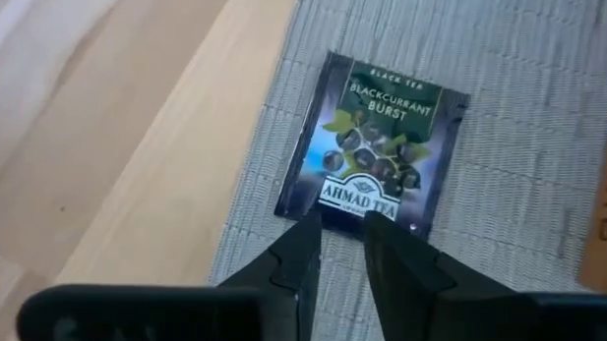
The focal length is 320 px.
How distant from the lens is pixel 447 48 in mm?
157

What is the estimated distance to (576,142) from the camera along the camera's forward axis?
0.147m

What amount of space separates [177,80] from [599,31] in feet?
0.699

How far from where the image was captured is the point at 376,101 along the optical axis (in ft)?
0.500

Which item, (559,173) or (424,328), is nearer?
(424,328)

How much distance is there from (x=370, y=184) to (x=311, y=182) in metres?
0.027

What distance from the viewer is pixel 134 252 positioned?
5.61 inches

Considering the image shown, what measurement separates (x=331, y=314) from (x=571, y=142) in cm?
13.9

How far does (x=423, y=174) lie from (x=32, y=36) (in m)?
0.205

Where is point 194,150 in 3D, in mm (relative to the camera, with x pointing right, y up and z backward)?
(-51, 9, -150)

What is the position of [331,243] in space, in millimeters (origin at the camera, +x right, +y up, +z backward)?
(12, -32, -141)

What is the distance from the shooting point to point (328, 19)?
161 millimetres

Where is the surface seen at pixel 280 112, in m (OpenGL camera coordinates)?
(-0.011, 0.028, -0.153)

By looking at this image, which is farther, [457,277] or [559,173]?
[559,173]

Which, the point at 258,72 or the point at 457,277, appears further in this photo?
the point at 258,72

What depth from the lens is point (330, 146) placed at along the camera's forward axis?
149 mm

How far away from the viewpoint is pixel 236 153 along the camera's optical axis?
0.150 metres

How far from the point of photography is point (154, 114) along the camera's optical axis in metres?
0.154

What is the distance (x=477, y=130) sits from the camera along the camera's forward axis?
0.149 m

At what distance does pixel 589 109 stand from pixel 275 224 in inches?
6.33

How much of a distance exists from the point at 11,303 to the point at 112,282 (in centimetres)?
4.4
